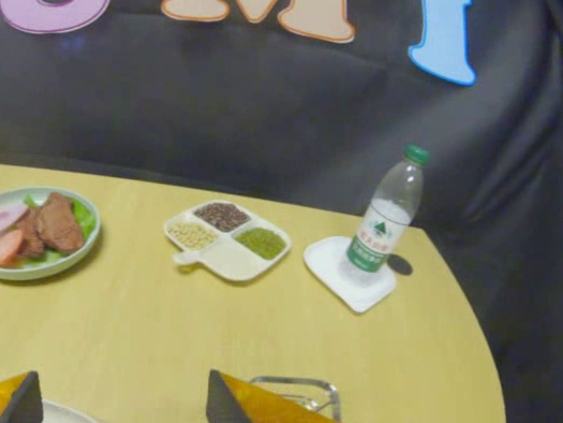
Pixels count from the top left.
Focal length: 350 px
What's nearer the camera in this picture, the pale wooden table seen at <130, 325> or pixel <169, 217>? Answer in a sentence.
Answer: The pale wooden table seen at <130, 325> is closer to the camera.
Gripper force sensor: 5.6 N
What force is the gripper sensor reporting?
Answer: The gripper sensor is reporting 5.6 N.
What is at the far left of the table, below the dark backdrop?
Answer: It is a round dish of food with browned pieces of meat and green leaves.
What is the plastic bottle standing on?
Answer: The bottle is standing on a small white plate.
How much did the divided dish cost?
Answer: The photo can't tell me what the divided dish cost.
